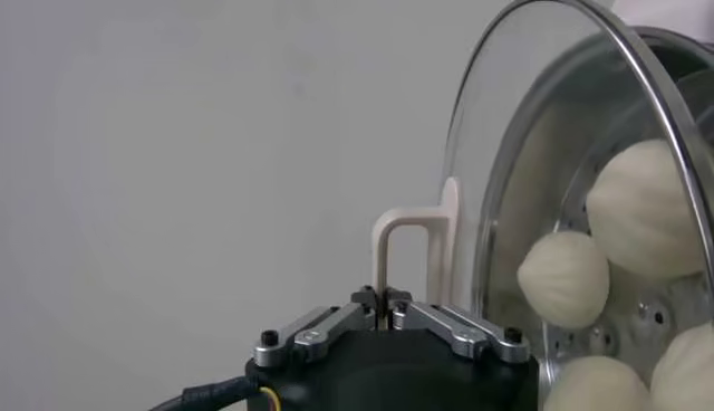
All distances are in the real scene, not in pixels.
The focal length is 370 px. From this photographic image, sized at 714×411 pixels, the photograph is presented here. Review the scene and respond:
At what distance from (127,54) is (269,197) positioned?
0.989 feet

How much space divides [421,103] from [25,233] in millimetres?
667

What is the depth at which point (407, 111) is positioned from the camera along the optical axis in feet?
1.743

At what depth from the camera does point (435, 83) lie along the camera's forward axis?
52.4 centimetres

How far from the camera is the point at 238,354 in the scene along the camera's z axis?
597 mm

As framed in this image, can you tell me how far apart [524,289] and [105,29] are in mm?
663

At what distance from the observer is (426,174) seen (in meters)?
0.544

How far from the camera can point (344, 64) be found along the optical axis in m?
0.524

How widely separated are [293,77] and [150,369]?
0.531 m

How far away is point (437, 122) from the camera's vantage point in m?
0.532

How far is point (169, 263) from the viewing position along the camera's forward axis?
1.918 ft

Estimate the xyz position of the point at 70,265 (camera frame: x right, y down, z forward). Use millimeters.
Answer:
(-475, 92, 594)

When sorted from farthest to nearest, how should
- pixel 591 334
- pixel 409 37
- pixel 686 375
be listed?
1. pixel 409 37
2. pixel 591 334
3. pixel 686 375

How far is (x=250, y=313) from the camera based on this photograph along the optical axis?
58.8 centimetres

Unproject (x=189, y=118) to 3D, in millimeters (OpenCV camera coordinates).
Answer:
(-260, -136, 553)

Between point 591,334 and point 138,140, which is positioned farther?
point 138,140

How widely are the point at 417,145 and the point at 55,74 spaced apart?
0.566 metres

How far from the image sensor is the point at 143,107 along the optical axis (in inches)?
21.86

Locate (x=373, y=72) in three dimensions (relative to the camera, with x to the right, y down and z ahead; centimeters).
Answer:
(1.8, -19.6, 52.4)

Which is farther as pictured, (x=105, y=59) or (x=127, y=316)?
(x=127, y=316)

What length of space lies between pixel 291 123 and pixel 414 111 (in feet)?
0.594

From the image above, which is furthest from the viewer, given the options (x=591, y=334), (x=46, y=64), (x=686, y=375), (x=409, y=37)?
(x=46, y=64)

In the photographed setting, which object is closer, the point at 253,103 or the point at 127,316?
the point at 253,103
